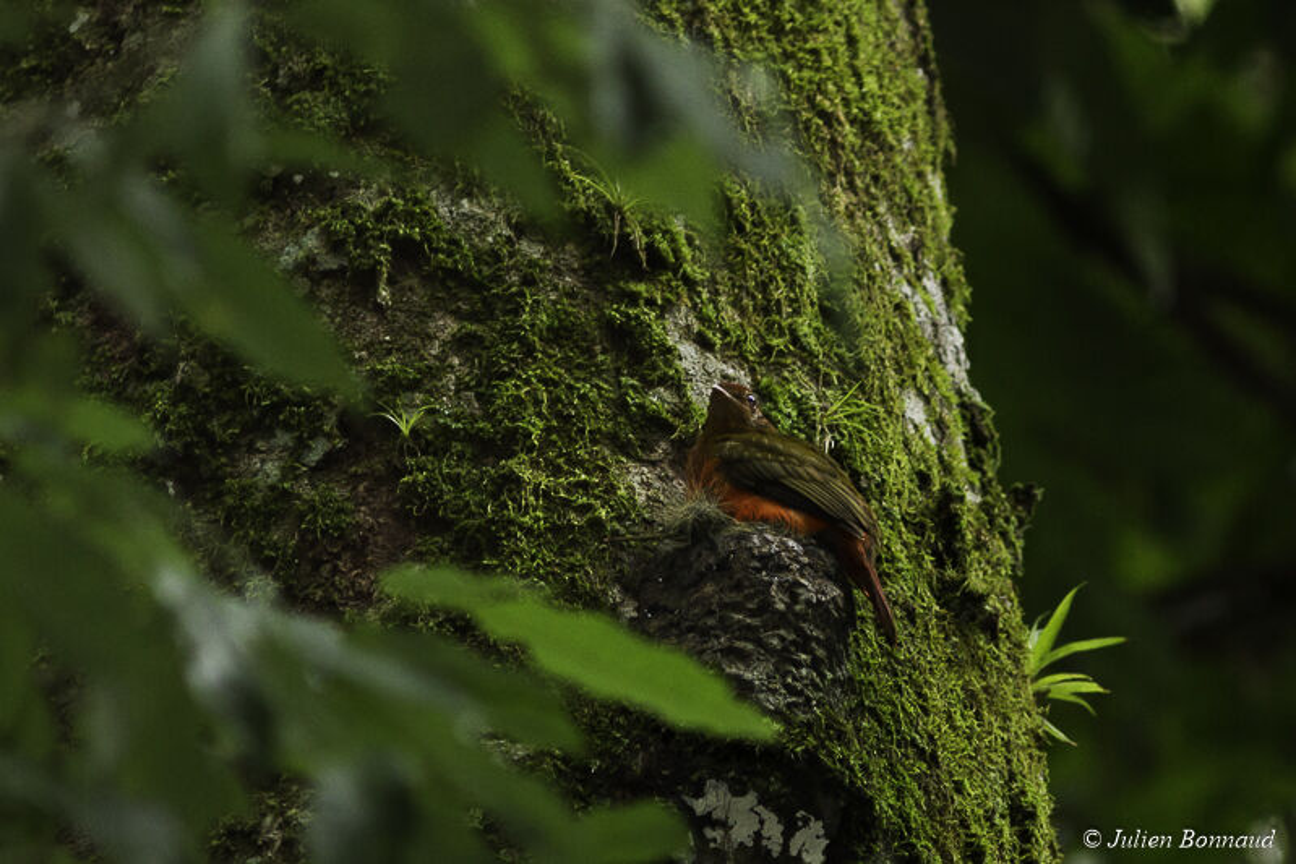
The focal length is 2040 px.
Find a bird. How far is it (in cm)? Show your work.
Pixel: (785, 488)
Opposite edges: (708, 417), (896, 637)
Apparent span = √((896 - 708)² + (637 - 417)²) = 289 px
True span ≈ 17.8 cm
Depth = focal length × true span / apparent span = 2040 × 17.8 / 289 = 125.6 cm
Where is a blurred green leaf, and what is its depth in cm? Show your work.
Pixel: (589, 650)
Opposite edges: (394, 569), (774, 731)
Apparent span = √((774 - 394)² + (731 - 569)²) = 413 px
True span ≈ 15.2 cm
Depth = focal length × true span / apparent span = 2040 × 15.2 / 413 = 75.1 cm
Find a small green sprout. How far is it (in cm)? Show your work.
Pixel: (1051, 655)
Opposite edges: (1066, 743), (1068, 592)
Apparent span = √((1068 - 1066)² + (743 - 592)²) = 151 px
True span ≈ 10.6 cm
Depth = focal length × true span / apparent span = 2040 × 10.6 / 151 = 143.2 cm
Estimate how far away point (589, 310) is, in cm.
120.8
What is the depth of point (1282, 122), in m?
0.840
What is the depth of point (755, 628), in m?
1.079
